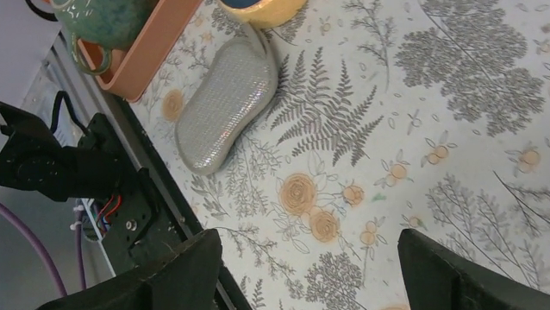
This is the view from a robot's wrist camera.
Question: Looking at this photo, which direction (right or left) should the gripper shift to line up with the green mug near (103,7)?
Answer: left

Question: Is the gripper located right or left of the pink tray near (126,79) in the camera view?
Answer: right

